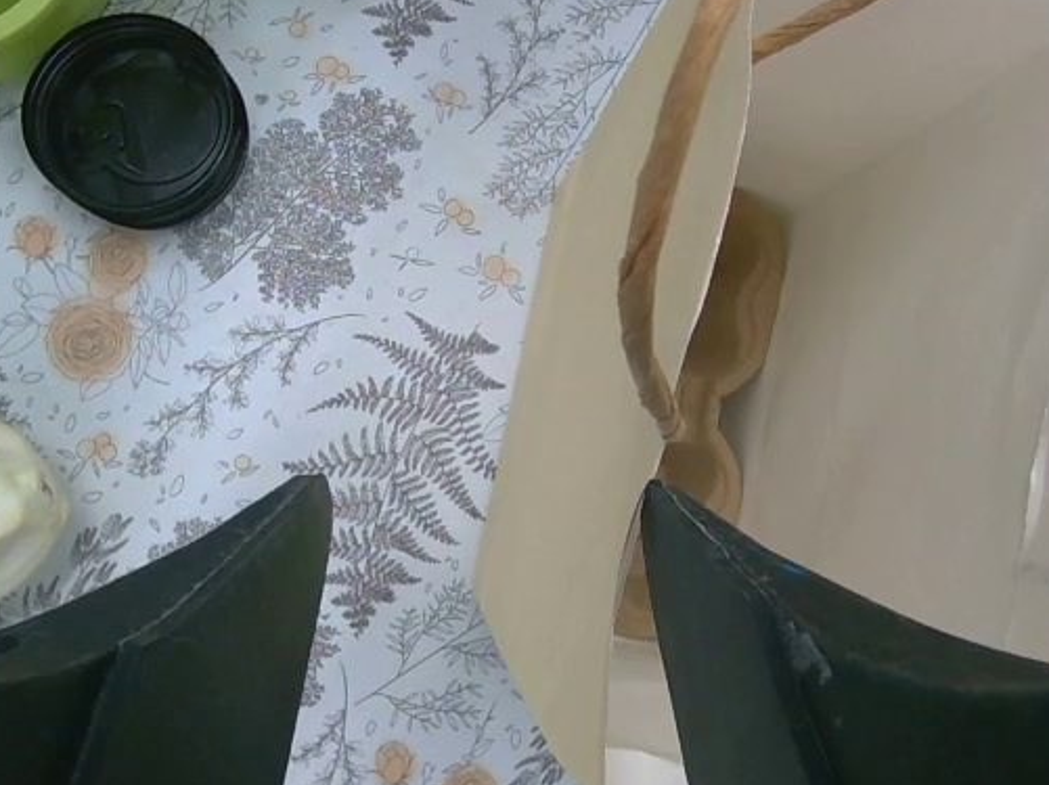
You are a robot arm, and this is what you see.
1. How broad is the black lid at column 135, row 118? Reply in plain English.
To grasp the black lid at column 135, row 118, the gripper must open about 3.8 inches.
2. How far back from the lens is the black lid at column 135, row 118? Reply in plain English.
Seen from the camera, the black lid at column 135, row 118 lies at a depth of 14.7 inches.
